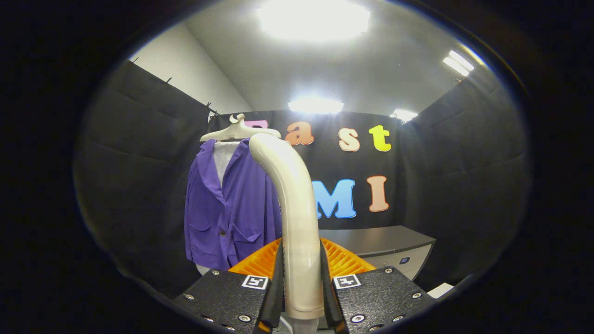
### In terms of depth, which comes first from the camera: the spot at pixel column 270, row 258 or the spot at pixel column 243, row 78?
The spot at pixel column 270, row 258.

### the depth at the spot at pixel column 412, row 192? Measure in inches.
Approx. 35.8 in.

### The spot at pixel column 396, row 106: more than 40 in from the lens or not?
Yep.

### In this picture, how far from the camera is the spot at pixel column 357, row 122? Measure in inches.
Approx. 45.4 in.

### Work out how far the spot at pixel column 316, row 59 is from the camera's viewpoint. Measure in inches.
Approx. 64.3 in.

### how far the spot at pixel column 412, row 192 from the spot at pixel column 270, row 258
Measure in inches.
Approx. 46.4 in.

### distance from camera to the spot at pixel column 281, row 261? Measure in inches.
Approx. 3.6 in.

